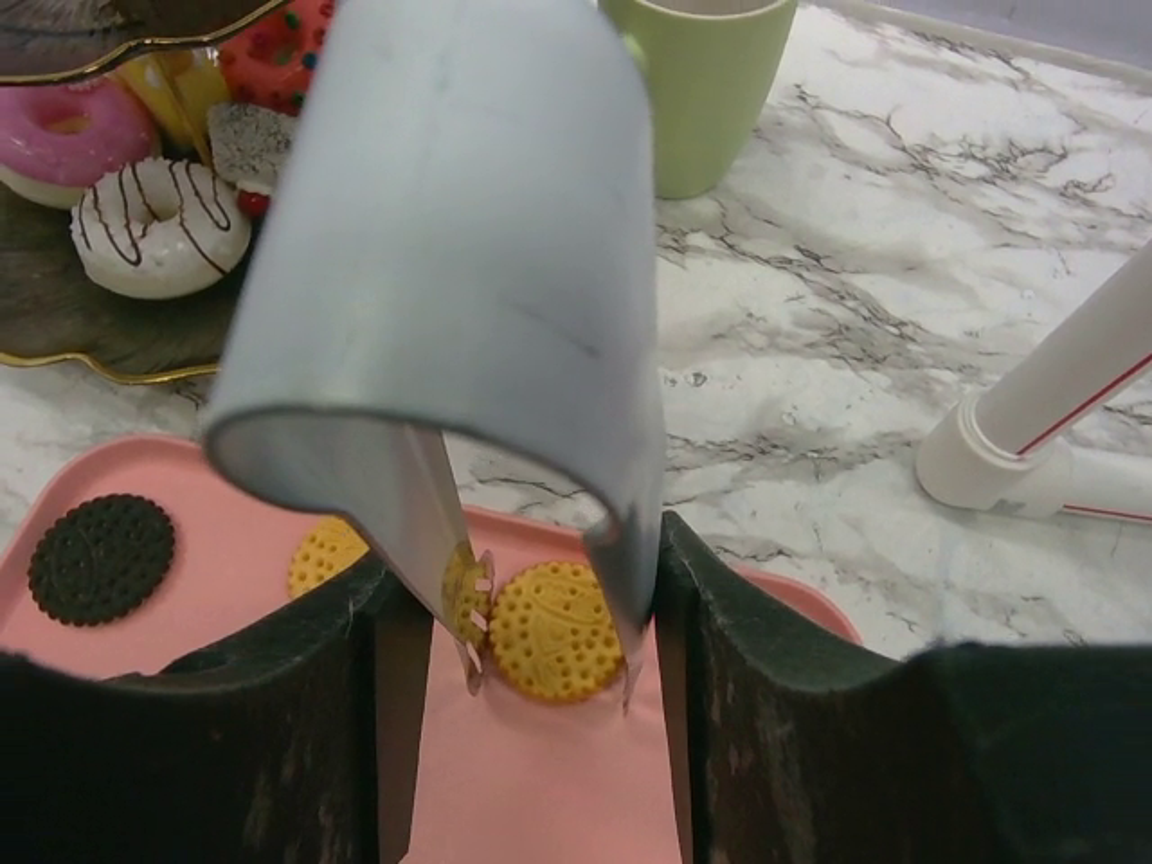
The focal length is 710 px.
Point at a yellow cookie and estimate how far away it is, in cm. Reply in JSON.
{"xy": [558, 652], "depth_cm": 23.9}
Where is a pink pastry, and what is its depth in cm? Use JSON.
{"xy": [69, 134], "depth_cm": 30.2}
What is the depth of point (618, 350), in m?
0.09
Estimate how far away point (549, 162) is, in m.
0.09
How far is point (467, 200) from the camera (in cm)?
7.9
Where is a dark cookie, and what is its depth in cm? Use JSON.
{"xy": [105, 553], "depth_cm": 25.6}
